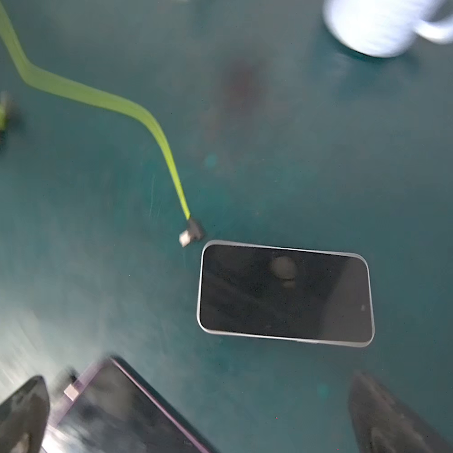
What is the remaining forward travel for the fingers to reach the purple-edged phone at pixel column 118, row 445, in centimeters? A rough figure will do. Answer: Approx. 7 cm
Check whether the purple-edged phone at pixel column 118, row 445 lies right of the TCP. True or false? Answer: False
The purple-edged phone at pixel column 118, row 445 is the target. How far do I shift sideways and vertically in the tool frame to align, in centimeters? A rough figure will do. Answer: 6 cm to the left and 16 cm down
